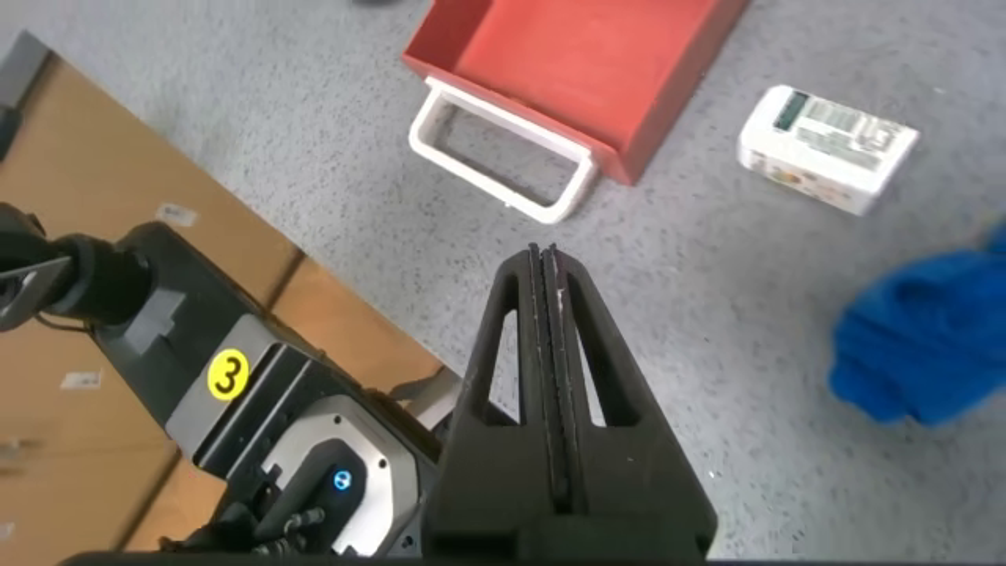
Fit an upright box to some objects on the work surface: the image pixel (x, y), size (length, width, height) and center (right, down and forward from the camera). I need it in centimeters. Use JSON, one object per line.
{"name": "white box", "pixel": [837, 154], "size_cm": [7.9, 4.6, 4.3], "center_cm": [18.5, -7.6, 30.4]}

